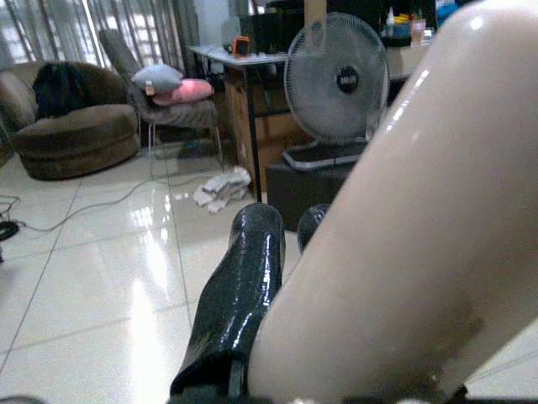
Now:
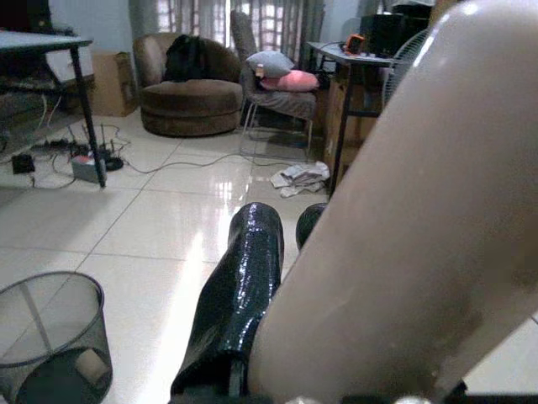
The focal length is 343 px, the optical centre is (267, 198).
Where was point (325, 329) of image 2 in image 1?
moved
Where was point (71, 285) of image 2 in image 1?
out of view
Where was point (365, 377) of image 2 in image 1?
on the gripper
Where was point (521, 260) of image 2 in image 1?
on the gripper
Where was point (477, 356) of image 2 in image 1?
on the gripper
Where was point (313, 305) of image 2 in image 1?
moved
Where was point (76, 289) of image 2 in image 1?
out of view
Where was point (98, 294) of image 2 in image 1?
out of view
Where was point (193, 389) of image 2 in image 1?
on the gripper
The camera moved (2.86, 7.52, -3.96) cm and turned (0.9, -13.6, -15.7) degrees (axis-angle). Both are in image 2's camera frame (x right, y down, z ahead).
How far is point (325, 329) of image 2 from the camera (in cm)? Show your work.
Same point in image 1: it moved, so can't triangulate
Estimated depth ≈ 6.7 cm
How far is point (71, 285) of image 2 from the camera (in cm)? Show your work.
Same point in image 1: out of view, so can't triangulate
Estimated depth ≈ 73.3 cm
